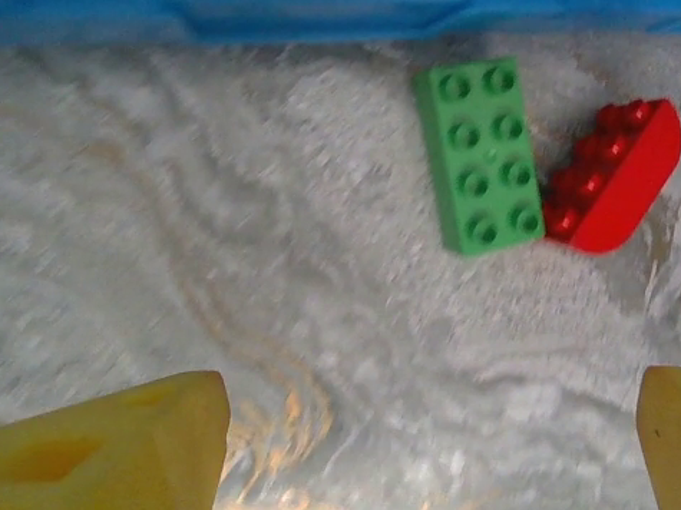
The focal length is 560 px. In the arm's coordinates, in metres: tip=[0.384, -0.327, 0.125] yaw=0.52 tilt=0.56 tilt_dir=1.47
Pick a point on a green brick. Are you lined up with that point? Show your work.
Green brick: at (481, 155)
Where the gripper would land: (325, 291)
Offset right in the picture ≈ 0.047 m
Offset up in the picture ≈ 0.047 m
Picture right, in the arm's axes = (cos(yaw), sin(yaw)) = (cos(0.52), sin(0.52)) = (0.868, 0.497)
Picture up, in the arm's axes = (-sin(yaw), cos(yaw)) = (-0.497, 0.868)
Move = offset right × picture right + offset up × picture up = 0.047 × (0.868, 0.497) + 0.047 × (-0.497, 0.868) = (0.017, 0.064) m
Goal = tip + move = (0.384, -0.327) + (0.017, 0.064) = (0.401, -0.263) m
Length of the move = √(0.017² + 0.064²) = 0.066 m
Lined up (within 0.02 m)? 0.066 ≥ 0.02, so no
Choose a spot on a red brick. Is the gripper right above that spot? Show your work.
Red brick: at (617, 179)
Where the gripper would land: (325, 291)
Offset right in the picture ≈ 0.092 m
Offset up in the picture ≈ 0.038 m
Picture right, in the arm's axes = (cos(yaw), sin(yaw)) = (cos(0.52), sin(0.52)) = (0.868, 0.497)
Picture up, in the arm's axes = (-sin(yaw), cos(yaw)) = (-0.497, 0.868)
Move = offset right × picture right + offset up × picture up = 0.092 × (0.868, 0.497) + 0.038 × (-0.497, 0.868) = (0.061, 0.079) m
Goal = tip + move = (0.384, -0.327) + (0.061, 0.079) = (0.445, -0.248) m
Length of the move = √(0.061² + 0.079²) = 0.100 m
Lined up (within 0.02 m)? 0.100 ≥ 0.02, so no
